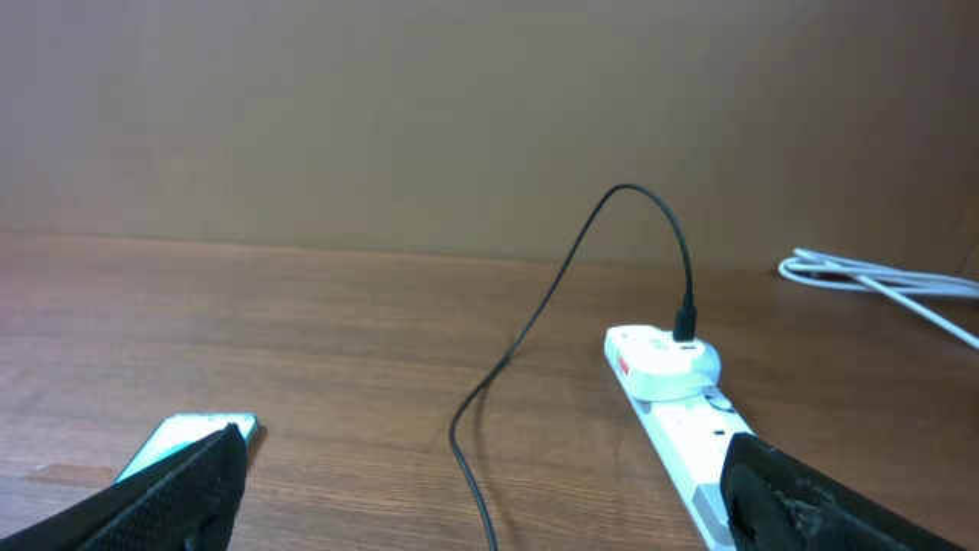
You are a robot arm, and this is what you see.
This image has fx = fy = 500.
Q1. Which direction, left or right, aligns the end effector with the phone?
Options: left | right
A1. left

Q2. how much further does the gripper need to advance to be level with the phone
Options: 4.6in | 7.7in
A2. 7.7in

